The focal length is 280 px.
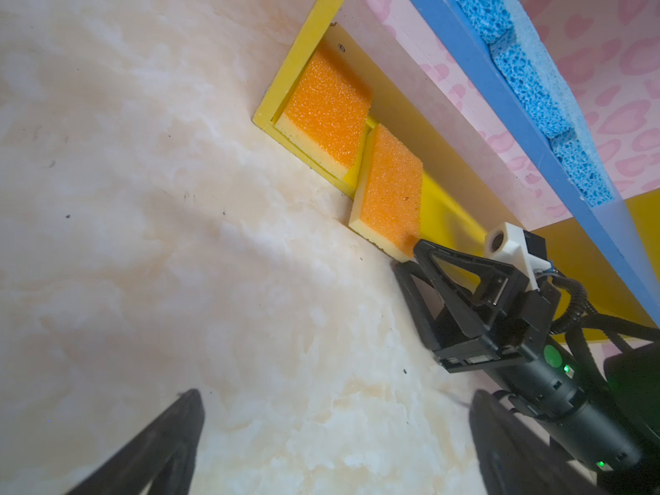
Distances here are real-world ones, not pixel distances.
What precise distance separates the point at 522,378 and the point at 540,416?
0.035 metres

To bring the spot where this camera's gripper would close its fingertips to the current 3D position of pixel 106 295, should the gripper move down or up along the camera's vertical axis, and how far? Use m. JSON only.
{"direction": "up", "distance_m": 0.028}

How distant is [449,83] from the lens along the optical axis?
1.736 feet

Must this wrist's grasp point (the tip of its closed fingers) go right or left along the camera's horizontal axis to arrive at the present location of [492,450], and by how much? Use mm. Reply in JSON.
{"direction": "right", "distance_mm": 47}

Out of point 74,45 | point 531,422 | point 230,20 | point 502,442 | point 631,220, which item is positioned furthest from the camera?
point 631,220

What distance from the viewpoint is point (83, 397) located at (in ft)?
0.411

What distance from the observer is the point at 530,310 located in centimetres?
19.3

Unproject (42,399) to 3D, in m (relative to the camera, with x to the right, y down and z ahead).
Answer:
(-0.121, 0.060, 0.118)

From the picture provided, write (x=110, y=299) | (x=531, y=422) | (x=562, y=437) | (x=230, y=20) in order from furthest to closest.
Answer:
(x=531, y=422) → (x=230, y=20) → (x=562, y=437) → (x=110, y=299)

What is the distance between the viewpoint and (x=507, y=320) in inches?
7.85

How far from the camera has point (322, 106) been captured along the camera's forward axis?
0.767 feet

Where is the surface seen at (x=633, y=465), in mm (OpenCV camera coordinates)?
(212, 141, 189)

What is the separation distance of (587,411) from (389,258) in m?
0.180

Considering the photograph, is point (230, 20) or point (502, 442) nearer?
point (502, 442)

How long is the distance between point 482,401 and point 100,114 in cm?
23.0

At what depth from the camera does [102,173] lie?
15.5 centimetres

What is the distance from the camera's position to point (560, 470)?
0.196ft

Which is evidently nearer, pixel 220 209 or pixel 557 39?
pixel 220 209

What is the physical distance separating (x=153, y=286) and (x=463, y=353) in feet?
0.744

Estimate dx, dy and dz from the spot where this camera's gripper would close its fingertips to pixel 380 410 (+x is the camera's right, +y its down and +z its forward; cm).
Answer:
(3.9, 6.9, 12.3)

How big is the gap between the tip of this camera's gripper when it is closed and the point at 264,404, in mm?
93

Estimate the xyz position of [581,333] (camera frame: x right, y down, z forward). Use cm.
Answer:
(19.8, 6.3, 21.3)

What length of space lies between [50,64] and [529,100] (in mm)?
282

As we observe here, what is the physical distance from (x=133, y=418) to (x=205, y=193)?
122 millimetres

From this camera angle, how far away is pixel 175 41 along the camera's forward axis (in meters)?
0.208

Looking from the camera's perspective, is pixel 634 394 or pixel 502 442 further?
pixel 634 394

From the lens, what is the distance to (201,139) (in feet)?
0.644
